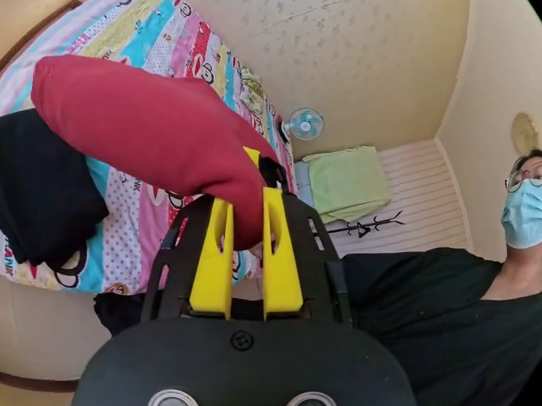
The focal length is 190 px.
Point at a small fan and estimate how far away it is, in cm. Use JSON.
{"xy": [304, 123], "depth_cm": 157.8}
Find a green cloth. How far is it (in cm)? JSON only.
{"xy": [346, 181], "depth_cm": 217.2}
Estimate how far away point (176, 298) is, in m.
0.062
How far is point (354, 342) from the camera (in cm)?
4.3
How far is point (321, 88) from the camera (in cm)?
145.6
